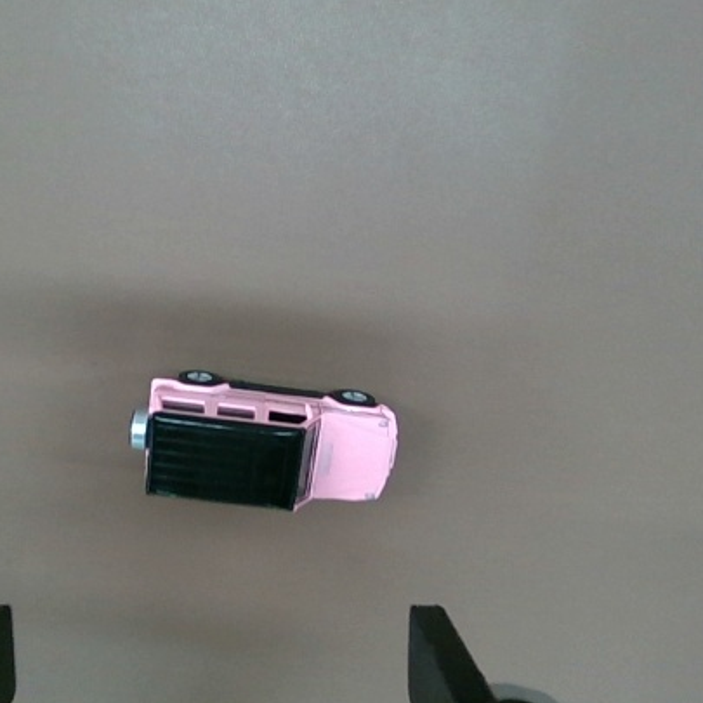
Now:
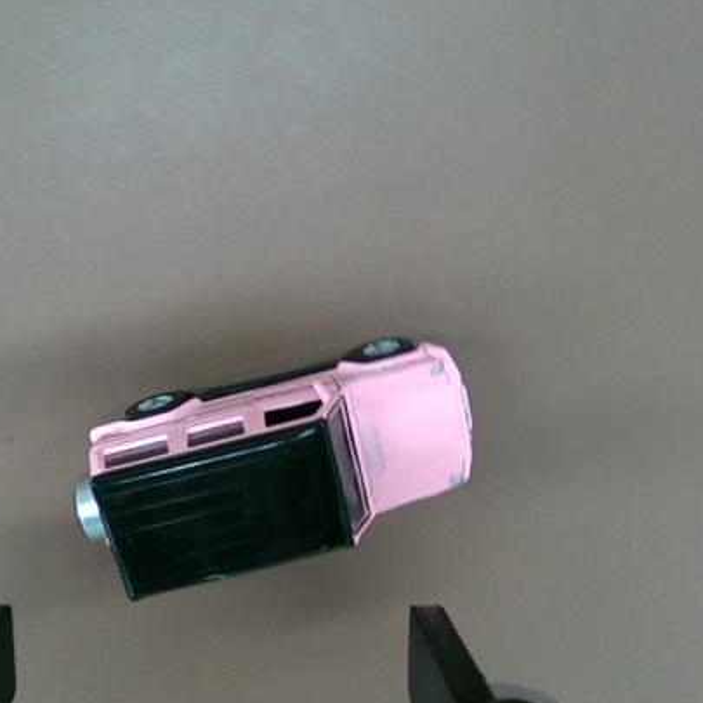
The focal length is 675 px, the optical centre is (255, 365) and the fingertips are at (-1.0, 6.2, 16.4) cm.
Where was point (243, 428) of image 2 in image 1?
[254, 415]
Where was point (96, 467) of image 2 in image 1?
[155, 405]
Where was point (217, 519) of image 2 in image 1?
[218, 465]
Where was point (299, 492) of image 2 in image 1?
[273, 467]
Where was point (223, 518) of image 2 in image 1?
[222, 465]
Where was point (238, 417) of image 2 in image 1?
[252, 407]
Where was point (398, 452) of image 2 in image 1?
[340, 466]
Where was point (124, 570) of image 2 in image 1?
[149, 474]
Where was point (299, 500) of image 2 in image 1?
[271, 472]
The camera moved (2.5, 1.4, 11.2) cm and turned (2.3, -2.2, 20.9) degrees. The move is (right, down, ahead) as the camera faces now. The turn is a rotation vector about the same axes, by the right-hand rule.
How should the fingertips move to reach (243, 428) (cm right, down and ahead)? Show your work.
Match in image 1: (254, 415)
Lens distortion: small
Without the rotation = (254, 415) rotated by (-2.3, 2.2, -20.9) degrees = (302, 434)
Shift in x = 302 − 243 = 59 px
Pixels from centre = 302 − 255 = 47 px
Depth = (focal length × move right − pixels from centre × move ahead) ÷ shift = (675 × 2.5 − 47 × 11.2) ÷ 59 = (1687.5 − 526.4) ÷ 59 = 1161.1 ÷ 59 = 19.7 cm
Right of the camera = (x − centre x) × depth ÷ focal length = (243 − 255) × 19.7 ÷ 675 = -0.4 cm
Down from the camera = (y − centre y) × depth ÷ focal length = (428 − 365) × 19.7 ÷ 675 = 1.8 cm
Offset = (right, down, depth) − fingertips = (-0.4, 1.8, 19.7) − (-1.0, 6.2, 16.4) = (0.6, -4.4, 3.3) cm
Between the fingers? no
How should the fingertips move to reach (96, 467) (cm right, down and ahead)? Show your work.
Match in image 1: (155, 405)
Lens distortion: small
Without the rotation = (155, 405) rotated by (-2.3, 2.2, -20.9) degrees = (206, 460)
Shift in x = 206 − 96 = 110 px
Pixels from centre = 206 − 255 = -49 px
Depth = (focal length × move right − pixels from centre × move ahead) ÷ shift = (675 × 2.5 − (-49) × 11.2) ÷ 110 = (1687.5 − (-548.8)) ÷ 110 = 2236.3 ÷ 110 = 20.3 cm
Right of the camera = (x − centre x) × depth ÷ focal length = (96 − 255) × 20.3 ÷ 675 = -4.8 cm
Down from the camera = (y − centre y) × depth ÷ focal length = (467 − 365) × 20.3 ÷ 675 = 3.1 cm
Offset = (right, down, depth) − fingertips = (-4.8, 3.1, 20.3) − (-1.0, 6.2, 16.4) = (-3.8, -3.1, 3.9) cm
Between the fingers? no
